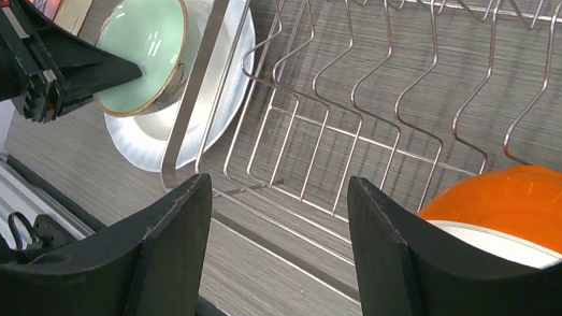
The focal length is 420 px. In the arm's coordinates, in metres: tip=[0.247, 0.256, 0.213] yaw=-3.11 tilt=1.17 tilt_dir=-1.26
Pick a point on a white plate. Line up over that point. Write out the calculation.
White plate: pixel (141, 135)
Spot straight below the gripper: (423, 207)
Gap right in the image ~ -0.269 m
Gap up in the image ~ 0.076 m
Image right, in the arm's axes = (cos(yaw), sin(yaw)) = (cos(-3.11), sin(-3.11)) = (-1.000, -0.032)
Image up, in the arm's axes = (-sin(yaw), cos(yaw)) = (0.032, -1.000)
Move = gap right * image right + gap up * image up = -0.269 * (-1.000, -0.032) + 0.076 * (0.032, -1.000) = (0.271, -0.067) m
Goal = tip + move = (0.247, 0.256) + (0.271, -0.067) = (0.518, 0.189) m
Distance to move = sqrt(0.271**2 + (-0.067)**2) = 0.279 m
Lined up already (within 0.02 m)? 0.279 >= 0.02, so no
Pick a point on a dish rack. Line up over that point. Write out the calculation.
Dish rack: pixel (442, 45)
Spot straight below the gripper: (423, 207)
Gap right in the image ~ 0.022 m
Gap up in the image ~ 0.121 m
Image right, in the arm's axes = (cos(yaw), sin(yaw)) = (cos(-3.11), sin(-3.11)) = (-1.000, -0.032)
Image up, in the arm's axes = (-sin(yaw), cos(yaw)) = (0.032, -1.000)
Move = gap right * image right + gap up * image up = 0.022 * (-1.000, -0.032) + 0.121 * (0.032, -1.000) = (-0.018, -0.122) m
Goal = tip + move = (0.247, 0.256) + (-0.018, -0.122) = (0.229, 0.134) m
Distance to move = sqrt((-0.018)**2 + (-0.122)**2) = 0.123 m
Lined up already (within 0.02 m)? 0.123 >= 0.02, so no
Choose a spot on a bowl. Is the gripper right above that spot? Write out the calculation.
Bowl: pixel (148, 29)
Spot straight below the gripper: (423, 207)
Gap right in the image ~ -0.219 m
Gap up in the image ~ 0.164 m
Image right, in the arm's axes = (cos(yaw), sin(yaw)) = (cos(-3.11), sin(-3.11)) = (-1.000, -0.032)
Image up, in the arm's axes = (-sin(yaw), cos(yaw)) = (0.032, -1.000)
Move = gap right * image right + gap up * image up = -0.219 * (-1.000, -0.032) + 0.164 * (0.032, -1.000) = (0.224, -0.157) m
Goal = tip + move = (0.247, 0.256) + (0.224, -0.157) = (0.471, 0.099) m
Distance to move = sqrt(0.224**2 + (-0.157)**2) = 0.274 m
Lined up (within 0.02 m)? 0.274 >= 0.02, so no
